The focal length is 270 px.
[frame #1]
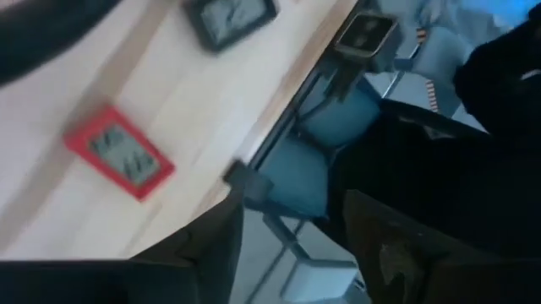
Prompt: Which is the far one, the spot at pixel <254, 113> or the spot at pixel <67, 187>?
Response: the spot at pixel <254, 113>

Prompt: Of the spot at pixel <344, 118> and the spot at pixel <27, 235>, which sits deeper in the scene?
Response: the spot at pixel <344, 118>

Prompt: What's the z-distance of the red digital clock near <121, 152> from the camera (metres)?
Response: 0.177 m

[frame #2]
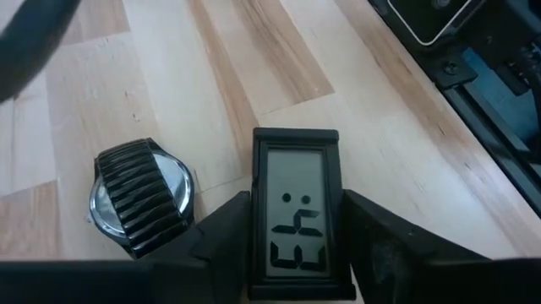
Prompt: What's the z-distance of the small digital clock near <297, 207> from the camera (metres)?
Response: 0.096 m

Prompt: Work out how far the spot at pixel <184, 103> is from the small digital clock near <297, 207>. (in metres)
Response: 0.063 m

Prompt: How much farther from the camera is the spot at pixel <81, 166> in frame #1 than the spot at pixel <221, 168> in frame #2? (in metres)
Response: 0.071 m

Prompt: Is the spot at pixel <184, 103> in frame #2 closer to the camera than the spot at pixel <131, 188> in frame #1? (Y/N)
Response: Y

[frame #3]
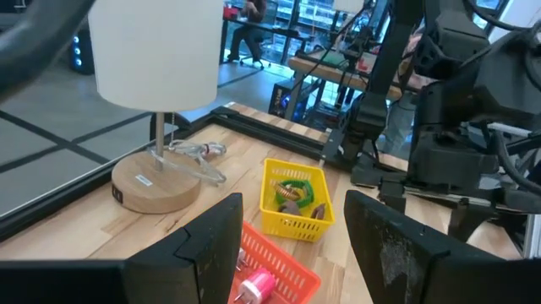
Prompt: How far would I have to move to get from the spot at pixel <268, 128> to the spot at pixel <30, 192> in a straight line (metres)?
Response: 1.587 m

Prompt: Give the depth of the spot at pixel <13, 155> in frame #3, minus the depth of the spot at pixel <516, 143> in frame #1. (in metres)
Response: 1.312 m

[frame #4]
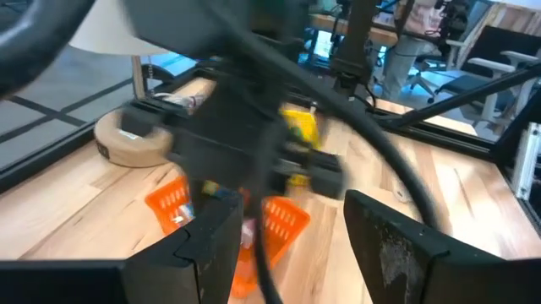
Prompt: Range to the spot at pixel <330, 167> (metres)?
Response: 0.206 m

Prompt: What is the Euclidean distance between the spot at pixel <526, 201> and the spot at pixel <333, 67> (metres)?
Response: 0.440 m

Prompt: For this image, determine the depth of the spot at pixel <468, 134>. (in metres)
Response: 0.639 m

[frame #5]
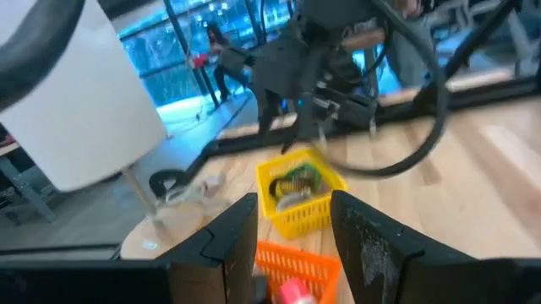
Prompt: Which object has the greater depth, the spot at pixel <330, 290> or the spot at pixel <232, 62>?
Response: the spot at pixel <232, 62>

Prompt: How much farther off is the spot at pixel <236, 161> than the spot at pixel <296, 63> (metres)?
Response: 0.416 m

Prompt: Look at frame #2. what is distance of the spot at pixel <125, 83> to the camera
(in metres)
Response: 0.116 m

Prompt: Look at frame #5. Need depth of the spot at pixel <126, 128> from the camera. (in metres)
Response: 0.331 m

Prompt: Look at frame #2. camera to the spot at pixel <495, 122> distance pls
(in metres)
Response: 0.124 m

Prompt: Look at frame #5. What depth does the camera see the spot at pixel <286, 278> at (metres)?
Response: 0.306 m

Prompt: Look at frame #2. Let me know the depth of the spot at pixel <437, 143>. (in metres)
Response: 0.116 m

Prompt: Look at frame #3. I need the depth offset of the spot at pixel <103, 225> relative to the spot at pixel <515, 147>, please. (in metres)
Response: -0.135 m

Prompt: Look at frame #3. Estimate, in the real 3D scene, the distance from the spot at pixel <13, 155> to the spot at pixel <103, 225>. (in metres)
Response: 2.011 m

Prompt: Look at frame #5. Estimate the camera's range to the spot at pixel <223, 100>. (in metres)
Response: 4.859 m

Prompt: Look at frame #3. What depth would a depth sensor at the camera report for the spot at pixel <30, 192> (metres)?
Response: 1.524 m

